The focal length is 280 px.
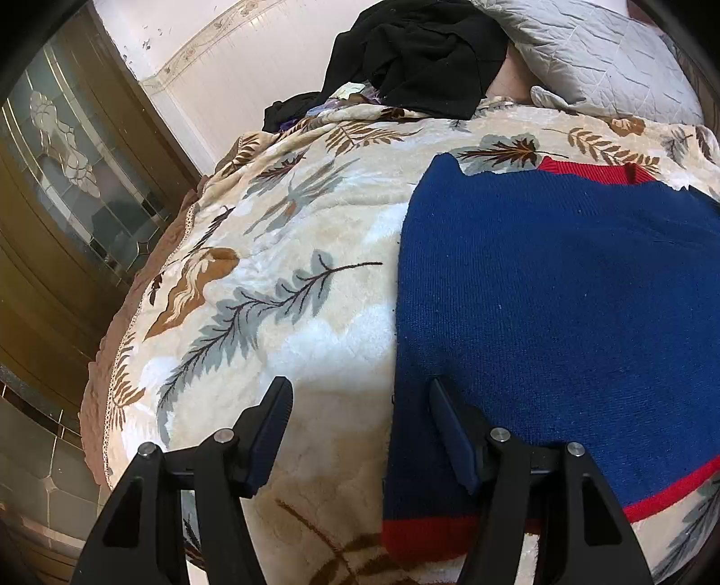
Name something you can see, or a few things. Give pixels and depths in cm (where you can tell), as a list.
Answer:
- grey quilted pillow (599,54)
- small blue knit sweater (558,293): 11.5 cm
- leaf-patterned blanket (293,225): 25.7 cm

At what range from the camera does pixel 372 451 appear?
11.9cm

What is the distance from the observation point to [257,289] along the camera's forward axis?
235 millimetres

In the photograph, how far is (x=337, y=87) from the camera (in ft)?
1.881

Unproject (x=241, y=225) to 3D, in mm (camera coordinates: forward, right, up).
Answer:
(348, -164, 118)

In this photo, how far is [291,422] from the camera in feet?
0.467

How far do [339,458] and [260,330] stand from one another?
10.1cm

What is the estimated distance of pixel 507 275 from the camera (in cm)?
13.2

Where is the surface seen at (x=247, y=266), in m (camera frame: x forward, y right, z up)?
(0.264, -0.114, 0.045)

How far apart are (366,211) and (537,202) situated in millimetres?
144

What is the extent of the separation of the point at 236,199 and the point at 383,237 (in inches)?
14.22

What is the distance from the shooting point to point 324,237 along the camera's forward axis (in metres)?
0.226

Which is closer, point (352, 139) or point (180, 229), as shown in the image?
point (352, 139)

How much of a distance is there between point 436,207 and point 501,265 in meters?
0.064

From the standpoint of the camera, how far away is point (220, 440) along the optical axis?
71 millimetres

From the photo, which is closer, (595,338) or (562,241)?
(595,338)

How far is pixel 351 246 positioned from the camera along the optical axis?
0.213m

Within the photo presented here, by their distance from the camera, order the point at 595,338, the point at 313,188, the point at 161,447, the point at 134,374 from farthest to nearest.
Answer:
the point at 313,188
the point at 134,374
the point at 161,447
the point at 595,338
